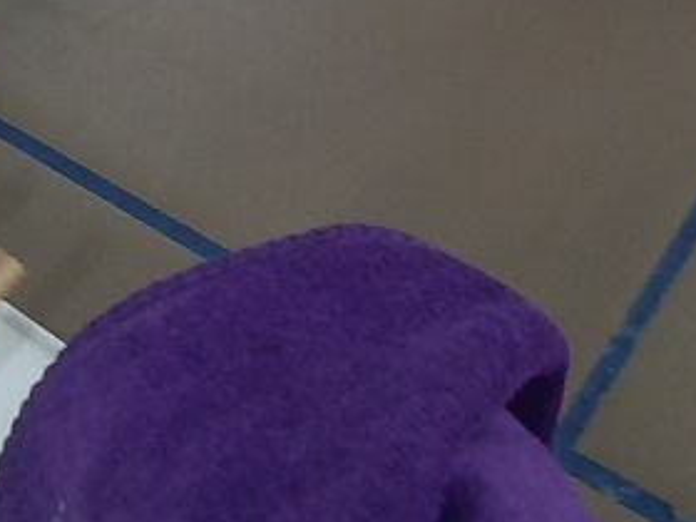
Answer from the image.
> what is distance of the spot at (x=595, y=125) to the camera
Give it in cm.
54.3 centimetres
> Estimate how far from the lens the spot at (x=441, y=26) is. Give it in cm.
59.3 centimetres
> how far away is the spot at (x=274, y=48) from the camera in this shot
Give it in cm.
60.6 centimetres
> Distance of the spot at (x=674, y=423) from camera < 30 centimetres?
No
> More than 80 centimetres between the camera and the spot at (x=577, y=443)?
No
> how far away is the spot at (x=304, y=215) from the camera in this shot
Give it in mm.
546 millimetres
